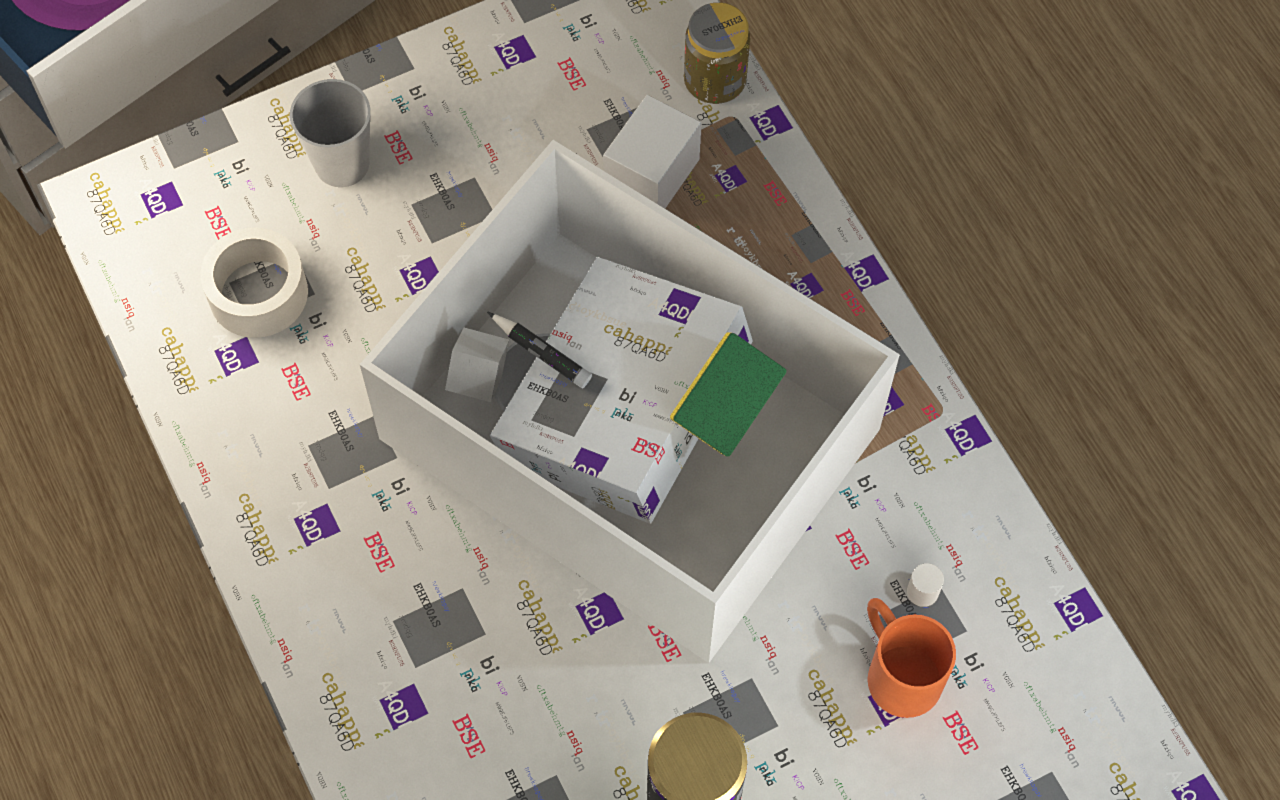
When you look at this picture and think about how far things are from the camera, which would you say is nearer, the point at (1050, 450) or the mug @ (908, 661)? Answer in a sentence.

Between the point at (1050, 450) and the mug @ (908, 661), the one more in the foreground is the mug @ (908, 661).

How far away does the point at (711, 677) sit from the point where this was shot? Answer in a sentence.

Judging by eye, the point at (711, 677) is 1.98 m from the camera.

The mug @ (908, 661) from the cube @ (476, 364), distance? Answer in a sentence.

The direct distance between the mug @ (908, 661) and the cube @ (476, 364) works out to 0.50 m.

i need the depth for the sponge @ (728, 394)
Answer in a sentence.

In this image, the depth of the sponge @ (728, 394) is roughly 1.92 m.

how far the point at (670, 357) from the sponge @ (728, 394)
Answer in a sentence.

The real-world distance between the point at (670, 357) and the sponge @ (728, 394) is approximately 0.08 m.

